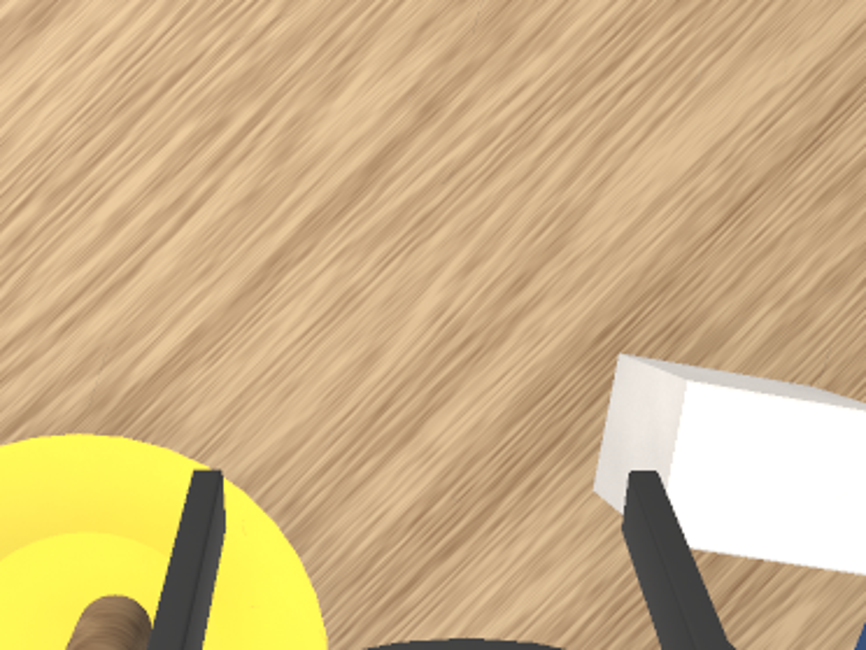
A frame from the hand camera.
Euclidean distance, fingertips → the box at [760, 464] in mm? A rough figure will do. Number only.
Answer:
130
what correction lines the end effector up with the plate at [5, 609]? horizontal and vertical
Report lengths in mm. A rough figure will do. Number only. Use signs: + is right and up.
Answer:
-119, -104
After going 42mm forward, am I still short of the plate at [5, 609]?
Answer:
yes
